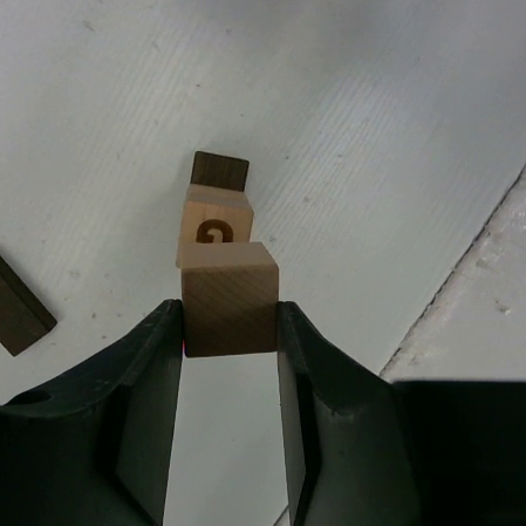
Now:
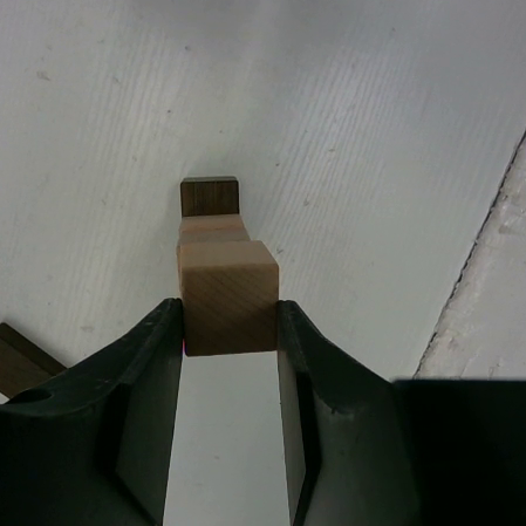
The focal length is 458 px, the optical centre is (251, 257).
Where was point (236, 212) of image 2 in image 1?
[241, 190]
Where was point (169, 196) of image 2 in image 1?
[181, 164]
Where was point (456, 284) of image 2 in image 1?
[428, 305]
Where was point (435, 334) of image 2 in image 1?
[399, 349]
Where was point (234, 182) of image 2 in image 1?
[246, 162]
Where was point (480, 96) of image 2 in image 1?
[484, 137]
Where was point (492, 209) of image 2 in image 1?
[474, 242]
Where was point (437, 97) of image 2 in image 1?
[445, 129]
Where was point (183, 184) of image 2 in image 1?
[197, 153]
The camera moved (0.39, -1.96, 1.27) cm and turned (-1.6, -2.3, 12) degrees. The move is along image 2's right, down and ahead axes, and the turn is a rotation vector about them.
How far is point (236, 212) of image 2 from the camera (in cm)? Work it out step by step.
In image 1: (241, 190)
Lens distortion: small
Without the rotation = (241, 190) rotated by (1.6, 2.3, -12) degrees = (244, 179)
Parallax in y = 179 − 212 = -33 px
Pixels from centre = 179 − 257 = -78 px
Depth = (focal length × move down − pixels from centre × move ahead) ÷ parallax = (458 × (-1.96) − (-78) × 1.27) ÷ (-33) = (-897.68 − (-99.06)) ÷ (-33) = -798.62 ÷ (-33) = 24.2 cm
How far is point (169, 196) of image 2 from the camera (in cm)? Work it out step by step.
In image 1: (181, 164)
Lens distortion: small
Without the rotation = (181, 164) rotated by (1.6, 2.3, -12) degrees = (180, 166)
Parallax in y = 166 − 196 = -30 px
Pixels from centre = 166 − 257 = -91 px
Depth = (focal length × move down − pixels from centre × move ahead) ÷ parallax = (458 × (-1.96) − (-91) × 1.27) ÷ (-30) = (-897.68 − (-115.57)) ÷ (-30) = -782.11 ÷ (-30) = 26.1 cm
